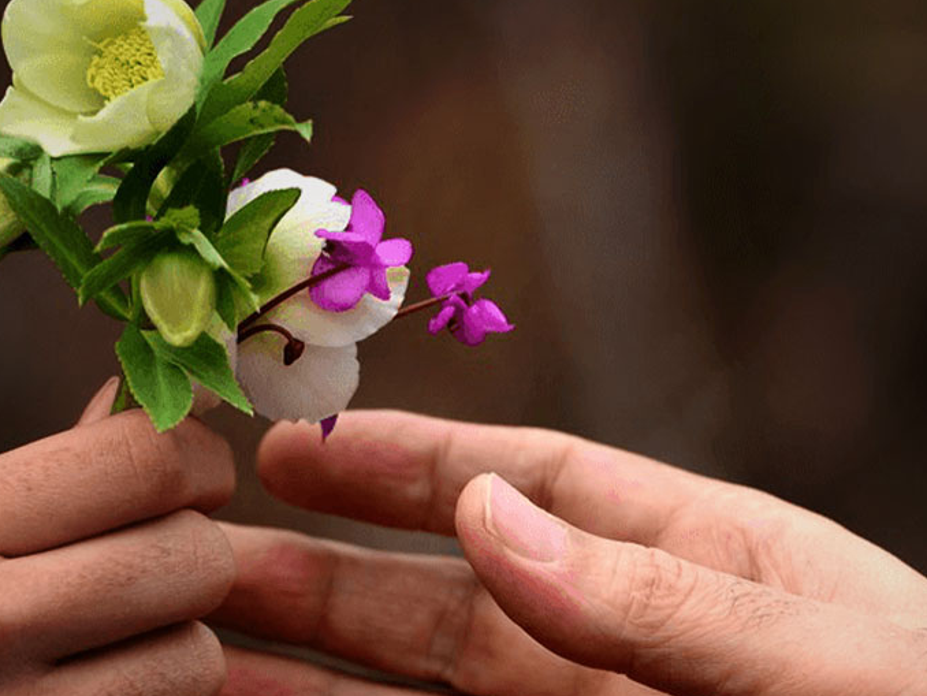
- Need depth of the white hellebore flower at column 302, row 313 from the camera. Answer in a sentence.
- I'd estimate 342mm.
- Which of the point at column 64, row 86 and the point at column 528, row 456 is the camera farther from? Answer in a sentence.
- It would be the point at column 528, row 456.
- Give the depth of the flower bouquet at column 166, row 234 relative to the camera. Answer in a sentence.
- It's about 327mm away.
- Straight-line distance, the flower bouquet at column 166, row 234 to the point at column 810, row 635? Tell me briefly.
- Roughly 131mm.
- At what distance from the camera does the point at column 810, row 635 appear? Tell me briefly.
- 358mm, roughly.
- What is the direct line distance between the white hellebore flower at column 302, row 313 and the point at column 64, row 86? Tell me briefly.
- Just about 55mm.
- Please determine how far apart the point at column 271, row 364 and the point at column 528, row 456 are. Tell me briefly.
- 101mm
